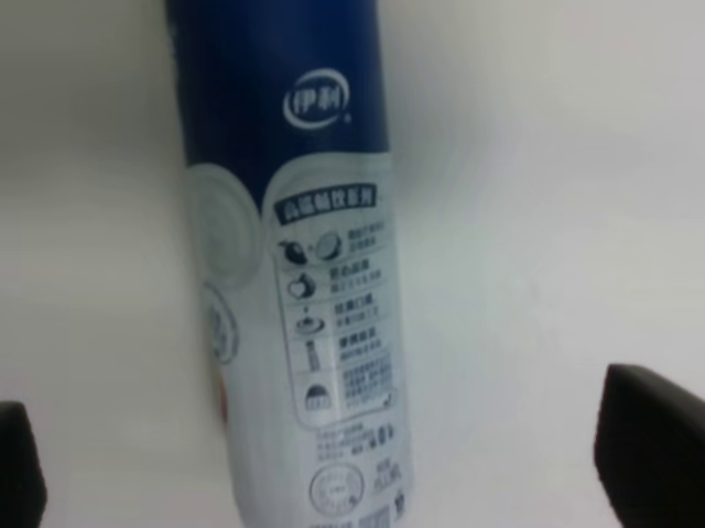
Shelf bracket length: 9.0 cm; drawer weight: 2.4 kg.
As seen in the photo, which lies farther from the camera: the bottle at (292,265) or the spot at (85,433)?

spot at (85,433)

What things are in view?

A blue and white drink container, a pale surface and two dark gripper tips.

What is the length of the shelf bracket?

The shelf bracket is 9.0 cm long.

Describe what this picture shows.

A blue and white printed drink container lies on a plain pale surface, with dark gripper tips at the lower left and right edges.

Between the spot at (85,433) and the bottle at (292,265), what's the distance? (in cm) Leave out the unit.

11

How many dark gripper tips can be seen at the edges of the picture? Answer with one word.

Two

